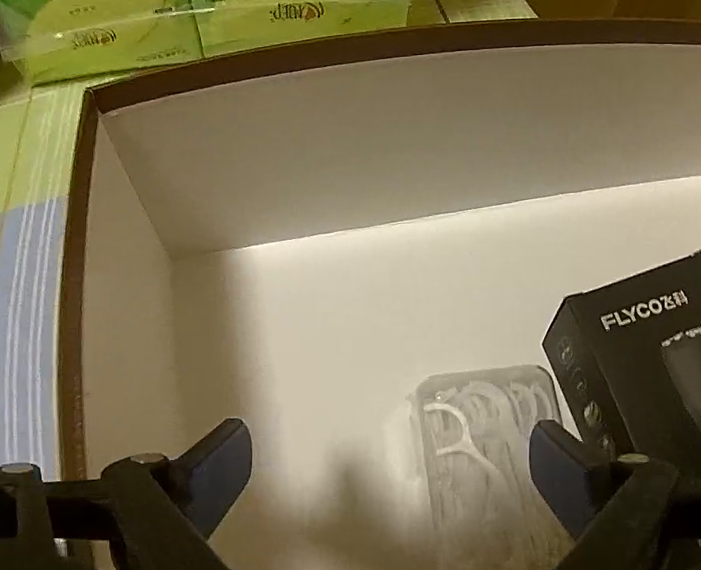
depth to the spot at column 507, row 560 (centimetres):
19.1
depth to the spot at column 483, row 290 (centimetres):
26.6
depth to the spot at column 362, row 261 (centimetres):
27.3
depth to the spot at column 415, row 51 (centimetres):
19.5
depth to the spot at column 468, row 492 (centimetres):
20.2
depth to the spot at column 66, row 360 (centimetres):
13.7
